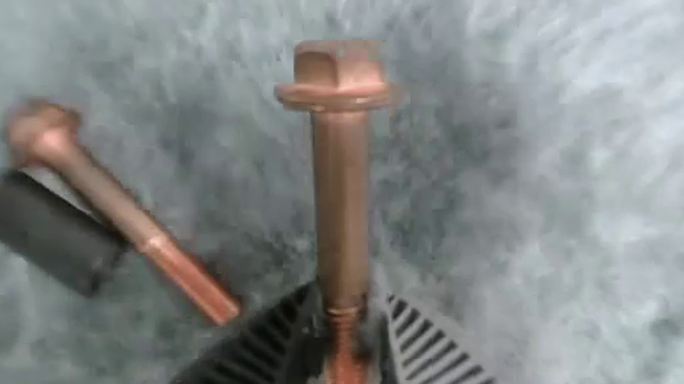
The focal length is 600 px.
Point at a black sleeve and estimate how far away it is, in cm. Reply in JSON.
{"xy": [40, 234], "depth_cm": 16.1}
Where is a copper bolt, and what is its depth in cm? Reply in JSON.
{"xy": [339, 170], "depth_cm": 10.6}
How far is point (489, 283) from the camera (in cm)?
16.4
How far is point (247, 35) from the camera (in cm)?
16.1
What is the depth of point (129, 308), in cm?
16.9
